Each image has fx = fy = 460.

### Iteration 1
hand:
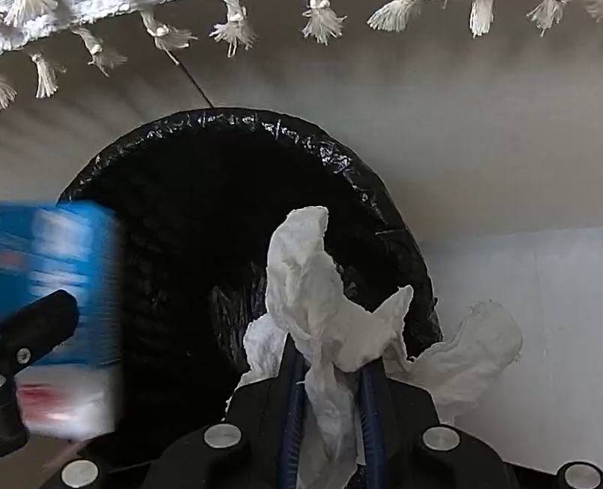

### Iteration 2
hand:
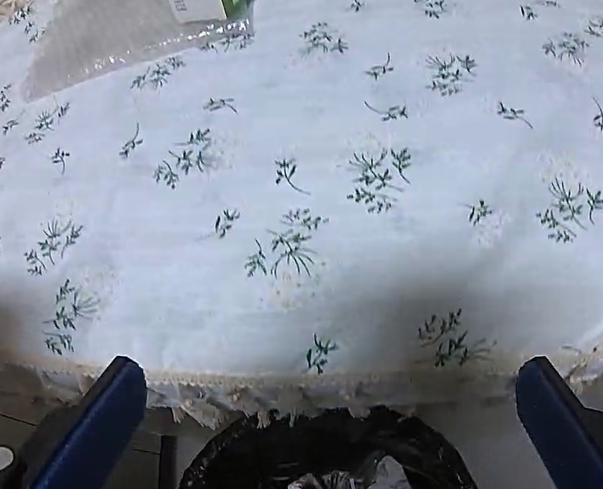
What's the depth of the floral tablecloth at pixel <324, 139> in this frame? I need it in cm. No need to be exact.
27

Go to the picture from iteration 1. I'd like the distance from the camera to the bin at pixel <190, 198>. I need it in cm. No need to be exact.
37

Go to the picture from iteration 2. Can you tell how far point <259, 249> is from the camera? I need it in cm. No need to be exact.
24

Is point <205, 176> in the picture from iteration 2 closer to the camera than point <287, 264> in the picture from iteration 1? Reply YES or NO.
NO

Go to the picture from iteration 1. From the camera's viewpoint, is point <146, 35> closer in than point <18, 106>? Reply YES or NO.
YES

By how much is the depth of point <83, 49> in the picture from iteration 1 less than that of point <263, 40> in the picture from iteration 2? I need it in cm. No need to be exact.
16

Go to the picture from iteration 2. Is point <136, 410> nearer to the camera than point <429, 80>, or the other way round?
point <136, 410>

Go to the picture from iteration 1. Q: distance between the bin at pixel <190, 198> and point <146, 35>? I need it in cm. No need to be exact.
21

